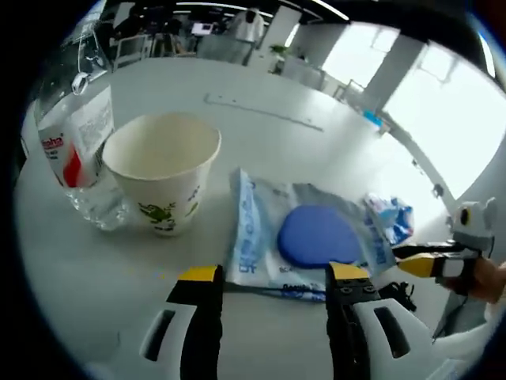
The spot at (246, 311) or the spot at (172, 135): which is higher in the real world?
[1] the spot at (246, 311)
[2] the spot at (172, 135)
[2] the spot at (172, 135)
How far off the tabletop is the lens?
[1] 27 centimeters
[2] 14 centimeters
[2] 14 centimeters
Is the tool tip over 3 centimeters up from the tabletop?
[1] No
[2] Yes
[1] No
